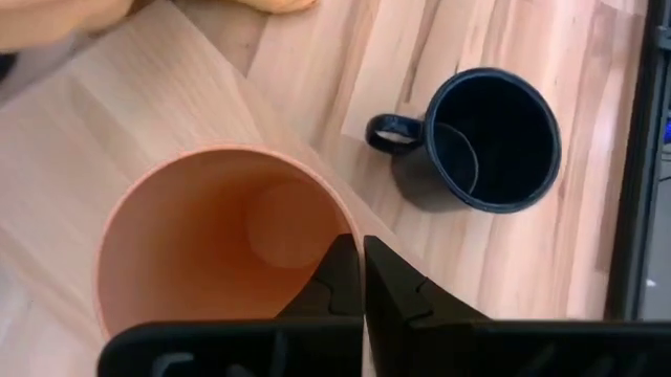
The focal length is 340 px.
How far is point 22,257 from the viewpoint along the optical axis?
21.8cm

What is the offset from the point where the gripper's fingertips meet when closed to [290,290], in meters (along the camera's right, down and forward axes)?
(-0.029, 0.026, 0.042)

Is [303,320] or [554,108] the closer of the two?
[303,320]

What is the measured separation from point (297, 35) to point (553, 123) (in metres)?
0.230

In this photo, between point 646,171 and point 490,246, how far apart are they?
0.189m

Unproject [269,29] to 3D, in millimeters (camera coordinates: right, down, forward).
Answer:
(-59, -150, 313)

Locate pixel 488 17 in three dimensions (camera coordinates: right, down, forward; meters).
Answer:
(0.166, -0.186, 0.357)

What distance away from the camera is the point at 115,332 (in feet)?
0.300

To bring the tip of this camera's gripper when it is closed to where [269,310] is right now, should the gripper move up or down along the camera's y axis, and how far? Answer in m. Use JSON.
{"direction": "down", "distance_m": 0.029}

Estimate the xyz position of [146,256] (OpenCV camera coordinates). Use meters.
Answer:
(-0.061, 0.021, 0.110)

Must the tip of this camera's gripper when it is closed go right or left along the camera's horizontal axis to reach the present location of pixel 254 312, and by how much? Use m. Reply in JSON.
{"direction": "left", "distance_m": 0.041}

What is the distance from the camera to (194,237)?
133 millimetres

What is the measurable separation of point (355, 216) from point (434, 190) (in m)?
0.063

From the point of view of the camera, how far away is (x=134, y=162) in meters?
0.240

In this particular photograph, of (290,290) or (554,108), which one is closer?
(290,290)

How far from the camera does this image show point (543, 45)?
0.365m

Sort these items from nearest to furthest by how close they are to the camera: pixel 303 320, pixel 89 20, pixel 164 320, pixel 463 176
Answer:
pixel 303 320, pixel 164 320, pixel 89 20, pixel 463 176

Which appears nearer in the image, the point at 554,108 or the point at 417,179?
the point at 417,179

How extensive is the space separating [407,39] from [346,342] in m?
0.354

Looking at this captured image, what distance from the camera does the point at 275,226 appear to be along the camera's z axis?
172 millimetres

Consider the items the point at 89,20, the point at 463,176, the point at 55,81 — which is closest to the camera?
the point at 89,20

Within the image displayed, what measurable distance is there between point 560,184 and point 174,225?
0.365 meters

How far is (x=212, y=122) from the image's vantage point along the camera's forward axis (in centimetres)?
25.3

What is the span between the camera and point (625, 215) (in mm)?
341

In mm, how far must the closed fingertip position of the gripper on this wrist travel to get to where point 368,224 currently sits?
155

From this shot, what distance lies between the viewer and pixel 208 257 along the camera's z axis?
141 mm

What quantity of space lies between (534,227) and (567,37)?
222mm
